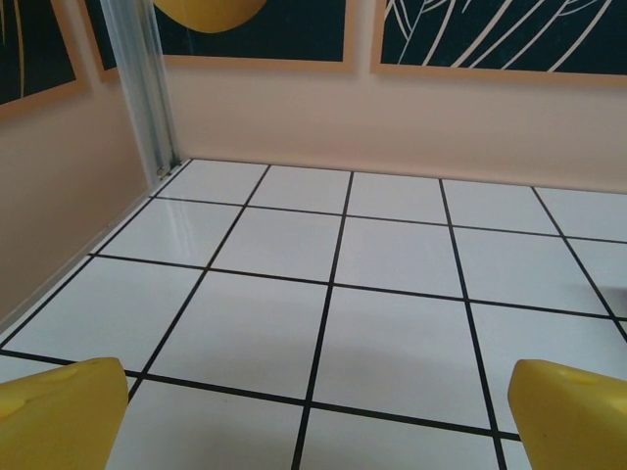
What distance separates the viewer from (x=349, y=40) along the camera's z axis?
1.364ft

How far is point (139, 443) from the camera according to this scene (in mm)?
194

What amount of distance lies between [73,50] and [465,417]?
0.449m

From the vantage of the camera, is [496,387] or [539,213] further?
[539,213]

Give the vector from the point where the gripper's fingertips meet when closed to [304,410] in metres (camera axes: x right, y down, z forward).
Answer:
(-0.005, 0.060, 0.116)

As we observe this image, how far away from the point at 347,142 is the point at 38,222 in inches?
13.03

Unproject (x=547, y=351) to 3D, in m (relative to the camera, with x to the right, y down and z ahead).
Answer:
(0.149, 0.072, 0.243)

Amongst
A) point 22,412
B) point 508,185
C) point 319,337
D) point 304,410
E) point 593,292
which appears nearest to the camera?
point 22,412

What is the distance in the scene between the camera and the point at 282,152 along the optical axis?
498mm

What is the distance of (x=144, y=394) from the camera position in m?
0.217

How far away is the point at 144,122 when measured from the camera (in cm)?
47.3

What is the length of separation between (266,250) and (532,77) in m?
0.333

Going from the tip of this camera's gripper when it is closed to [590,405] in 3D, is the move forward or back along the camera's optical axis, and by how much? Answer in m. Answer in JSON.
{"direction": "back", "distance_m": 0.024}

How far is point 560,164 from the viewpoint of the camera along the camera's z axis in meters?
0.444

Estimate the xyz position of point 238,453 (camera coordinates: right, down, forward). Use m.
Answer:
(-0.036, 0.107, 0.191)

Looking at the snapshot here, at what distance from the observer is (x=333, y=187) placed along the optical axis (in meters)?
0.421

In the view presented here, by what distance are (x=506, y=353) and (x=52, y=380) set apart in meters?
0.243

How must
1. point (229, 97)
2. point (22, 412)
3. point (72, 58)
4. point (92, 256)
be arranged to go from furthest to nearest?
1. point (229, 97)
2. point (72, 58)
3. point (92, 256)
4. point (22, 412)

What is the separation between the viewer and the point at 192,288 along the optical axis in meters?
0.289

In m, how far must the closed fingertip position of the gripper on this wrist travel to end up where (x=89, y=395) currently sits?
0.050

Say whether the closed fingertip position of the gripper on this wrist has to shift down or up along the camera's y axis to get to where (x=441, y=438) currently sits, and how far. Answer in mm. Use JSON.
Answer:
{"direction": "down", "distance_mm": 69}

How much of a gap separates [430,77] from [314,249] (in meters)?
0.242

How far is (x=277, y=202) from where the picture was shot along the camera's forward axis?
395 mm

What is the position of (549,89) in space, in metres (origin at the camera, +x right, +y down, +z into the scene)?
(0.252, -0.157, 0.407)

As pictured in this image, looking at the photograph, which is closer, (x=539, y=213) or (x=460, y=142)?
(x=539, y=213)

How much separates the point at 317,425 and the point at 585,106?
42.8 centimetres

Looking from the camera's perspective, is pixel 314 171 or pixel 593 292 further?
pixel 314 171
